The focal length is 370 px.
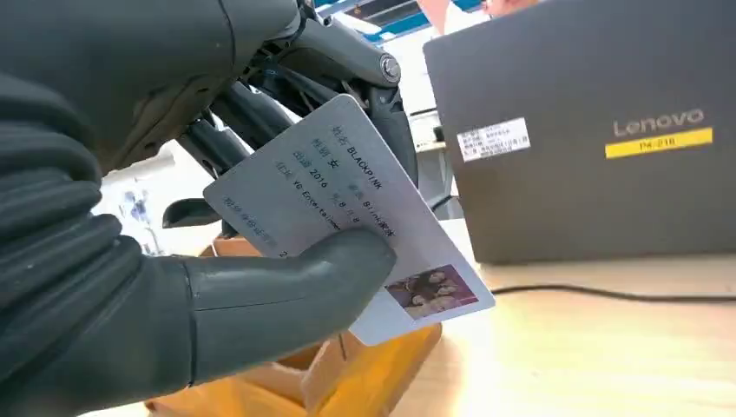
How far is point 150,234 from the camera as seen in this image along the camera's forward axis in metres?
0.963

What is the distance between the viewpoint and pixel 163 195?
88.9 centimetres

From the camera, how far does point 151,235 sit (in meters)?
0.962
